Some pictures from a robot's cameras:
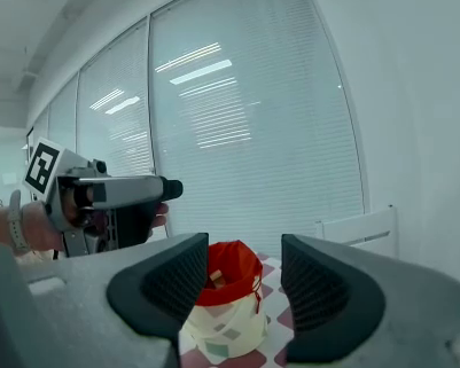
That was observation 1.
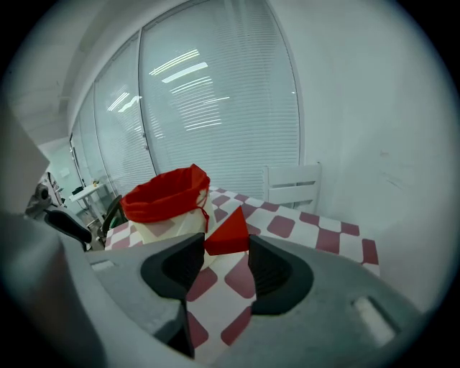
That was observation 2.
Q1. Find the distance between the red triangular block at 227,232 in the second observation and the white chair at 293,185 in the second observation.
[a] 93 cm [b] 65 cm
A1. b

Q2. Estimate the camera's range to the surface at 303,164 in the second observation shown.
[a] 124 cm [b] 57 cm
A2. b

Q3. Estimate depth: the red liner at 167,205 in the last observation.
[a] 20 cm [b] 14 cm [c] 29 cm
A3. b

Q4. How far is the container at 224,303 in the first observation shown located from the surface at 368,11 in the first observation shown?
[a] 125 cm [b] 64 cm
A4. a

